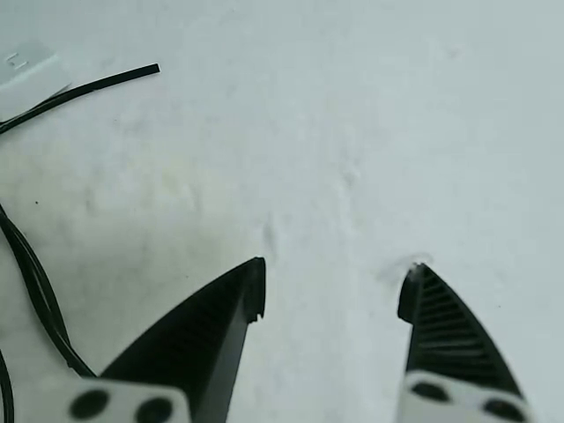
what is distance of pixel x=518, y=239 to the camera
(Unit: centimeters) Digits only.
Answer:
24.1
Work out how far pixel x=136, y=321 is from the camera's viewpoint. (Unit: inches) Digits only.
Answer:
8.3
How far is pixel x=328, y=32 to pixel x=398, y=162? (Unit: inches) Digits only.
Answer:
4.0
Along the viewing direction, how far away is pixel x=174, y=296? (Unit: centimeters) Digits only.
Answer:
21.7
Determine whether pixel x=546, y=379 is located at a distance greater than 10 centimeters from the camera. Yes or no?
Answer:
Yes.
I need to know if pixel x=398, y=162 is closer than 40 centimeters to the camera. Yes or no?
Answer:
Yes.
